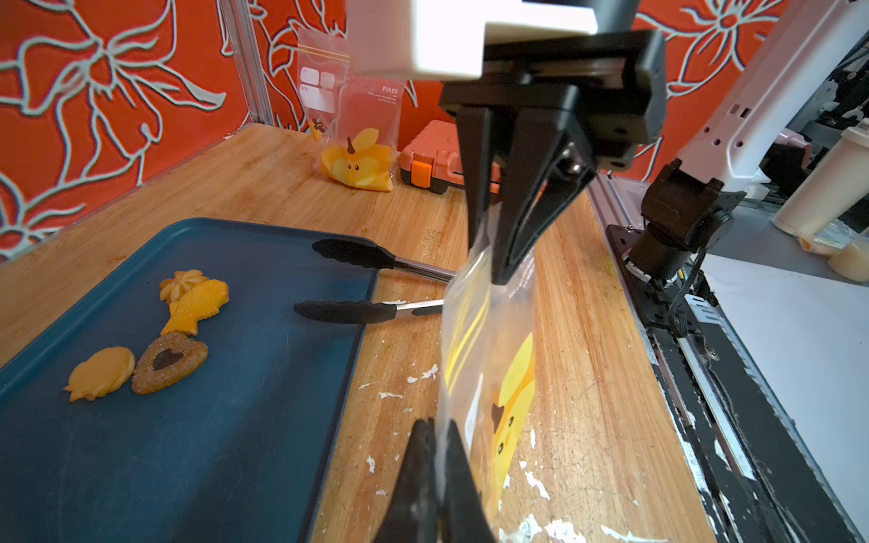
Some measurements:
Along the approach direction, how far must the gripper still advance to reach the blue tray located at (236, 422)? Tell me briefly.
That'd be 3.9 in.
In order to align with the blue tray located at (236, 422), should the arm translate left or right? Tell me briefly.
Left for the blue tray located at (236, 422).
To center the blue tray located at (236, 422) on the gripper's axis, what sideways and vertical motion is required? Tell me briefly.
Move the gripper 6.4 in left and 5.0 in down.
